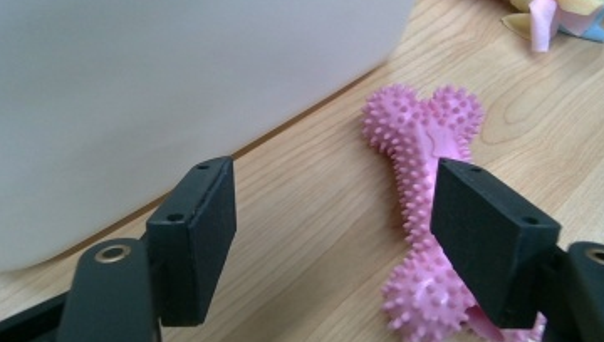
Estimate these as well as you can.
Camera distance of the white bin at x=153, y=69 (cm)? Leave out the unit. 11.2
Can you tell how far the spot at pixel x=170, y=143 is from the camera (cm)? Leave out the unit. 14.2
From the camera, how far is the pink spiked bone toy at x=420, y=141 (cm)? Leave out the unit. 16.0
distance camera the spot at pixel x=264, y=166
(Unit: cm) Leave out the unit. 18.2
is the camera less than 30 cm away from the spot at pixel x=215, y=106 yes
